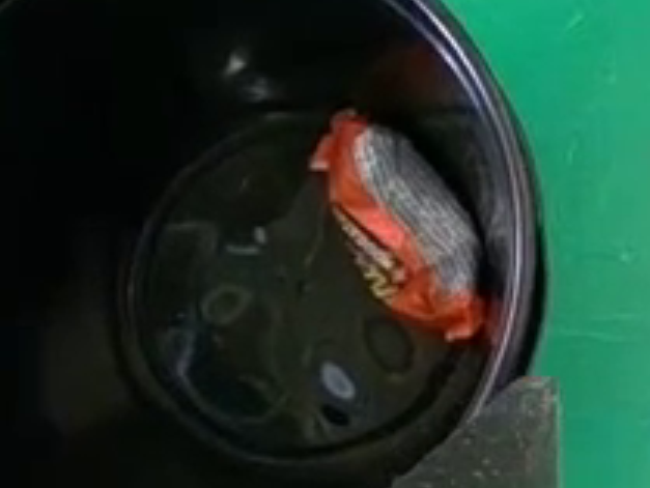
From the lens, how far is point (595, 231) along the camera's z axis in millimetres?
311

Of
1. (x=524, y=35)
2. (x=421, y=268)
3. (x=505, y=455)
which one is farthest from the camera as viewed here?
(x=524, y=35)

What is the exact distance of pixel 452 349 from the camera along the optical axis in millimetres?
304

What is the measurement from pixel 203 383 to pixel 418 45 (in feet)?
0.466

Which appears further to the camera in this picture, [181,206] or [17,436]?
[181,206]

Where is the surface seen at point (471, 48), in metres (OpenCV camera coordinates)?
(0.030, -0.040, 0.206)

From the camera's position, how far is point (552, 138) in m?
0.318

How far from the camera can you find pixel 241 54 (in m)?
0.291

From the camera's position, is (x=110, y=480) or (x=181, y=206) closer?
(x=110, y=480)

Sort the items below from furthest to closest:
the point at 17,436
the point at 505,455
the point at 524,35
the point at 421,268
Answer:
the point at 524,35 > the point at 421,268 > the point at 17,436 > the point at 505,455

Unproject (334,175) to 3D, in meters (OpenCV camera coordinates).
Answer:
(0.004, -0.020, 0.302)

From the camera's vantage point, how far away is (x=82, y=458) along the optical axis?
281 mm

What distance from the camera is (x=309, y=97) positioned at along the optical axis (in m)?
0.311

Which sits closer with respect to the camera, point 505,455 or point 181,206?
point 505,455

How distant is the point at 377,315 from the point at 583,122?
3.53 inches

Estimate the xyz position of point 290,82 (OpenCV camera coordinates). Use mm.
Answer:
(-8, -47, 303)

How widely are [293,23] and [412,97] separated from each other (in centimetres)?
3.6

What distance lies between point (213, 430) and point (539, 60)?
155 mm

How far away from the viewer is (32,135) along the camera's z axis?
0.279 metres

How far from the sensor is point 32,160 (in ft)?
0.933

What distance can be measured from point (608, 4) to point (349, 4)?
11.7cm

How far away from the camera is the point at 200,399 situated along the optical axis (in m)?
0.327

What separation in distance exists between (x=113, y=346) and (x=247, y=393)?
0.139 feet
